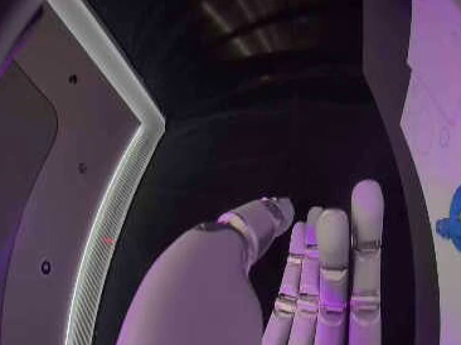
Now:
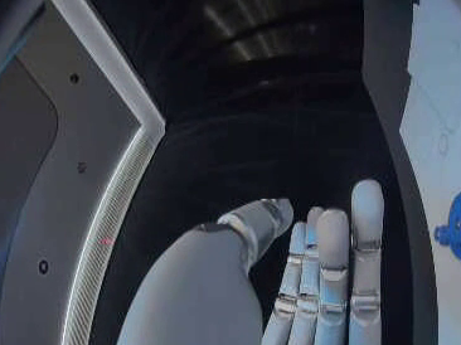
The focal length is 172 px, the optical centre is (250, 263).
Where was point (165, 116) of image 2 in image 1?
[165, 114]
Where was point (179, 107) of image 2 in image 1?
[178, 105]
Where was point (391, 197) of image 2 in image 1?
[391, 195]
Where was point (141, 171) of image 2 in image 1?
[142, 171]
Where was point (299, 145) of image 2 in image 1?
[299, 140]
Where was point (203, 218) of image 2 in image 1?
[203, 217]
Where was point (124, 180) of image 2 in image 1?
[124, 180]
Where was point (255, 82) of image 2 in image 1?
[254, 78]
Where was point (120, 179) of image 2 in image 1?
[120, 179]
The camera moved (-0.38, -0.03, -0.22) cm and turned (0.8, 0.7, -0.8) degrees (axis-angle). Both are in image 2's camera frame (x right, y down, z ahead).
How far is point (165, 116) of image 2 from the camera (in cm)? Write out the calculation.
In image 1: (165, 114)
Lens distortion: too large to triangulate
Depth by eye ≈ 145.4 cm
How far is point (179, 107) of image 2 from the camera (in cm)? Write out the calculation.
In image 1: (178, 105)
Lens distortion: too large to triangulate
Depth by eye ≈ 131.5 cm
